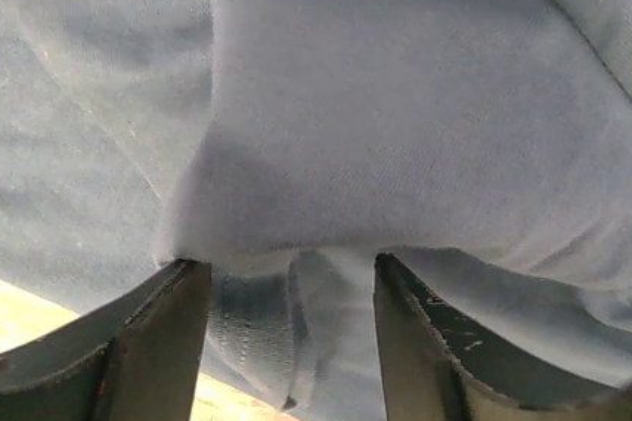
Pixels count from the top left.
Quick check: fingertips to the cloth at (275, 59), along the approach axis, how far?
2.4 cm
